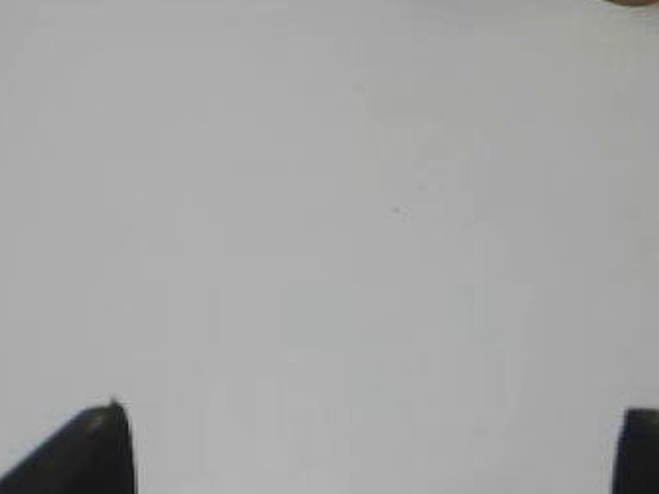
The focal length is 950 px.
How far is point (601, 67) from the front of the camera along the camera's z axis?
0.495 meters

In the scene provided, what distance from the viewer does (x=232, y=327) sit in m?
0.396

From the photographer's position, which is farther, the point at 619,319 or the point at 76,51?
the point at 76,51

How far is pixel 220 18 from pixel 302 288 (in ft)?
0.614

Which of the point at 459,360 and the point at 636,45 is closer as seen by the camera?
the point at 459,360

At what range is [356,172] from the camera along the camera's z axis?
0.450 meters

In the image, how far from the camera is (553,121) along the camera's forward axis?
0.469 m

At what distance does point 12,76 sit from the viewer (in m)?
0.490

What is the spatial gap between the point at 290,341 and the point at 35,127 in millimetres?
176

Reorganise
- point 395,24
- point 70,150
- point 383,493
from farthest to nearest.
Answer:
1. point 395,24
2. point 70,150
3. point 383,493

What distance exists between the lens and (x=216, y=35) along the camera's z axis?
0.510 meters

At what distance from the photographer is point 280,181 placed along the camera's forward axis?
446mm

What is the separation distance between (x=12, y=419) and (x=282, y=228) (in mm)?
137

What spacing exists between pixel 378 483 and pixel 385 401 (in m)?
0.034

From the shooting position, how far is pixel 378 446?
0.362 metres

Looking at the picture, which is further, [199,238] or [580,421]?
[199,238]

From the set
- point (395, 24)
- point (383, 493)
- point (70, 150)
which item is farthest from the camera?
point (395, 24)

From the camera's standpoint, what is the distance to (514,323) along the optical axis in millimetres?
396

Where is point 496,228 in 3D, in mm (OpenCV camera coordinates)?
(75, -8, 427)

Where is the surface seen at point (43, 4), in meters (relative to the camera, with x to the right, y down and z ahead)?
(-0.156, -0.132, 0.525)

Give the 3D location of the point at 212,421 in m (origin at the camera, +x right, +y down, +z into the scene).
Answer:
(-0.045, 0.067, 0.369)

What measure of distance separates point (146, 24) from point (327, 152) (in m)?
0.136

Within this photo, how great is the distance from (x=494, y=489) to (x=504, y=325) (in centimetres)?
7.2
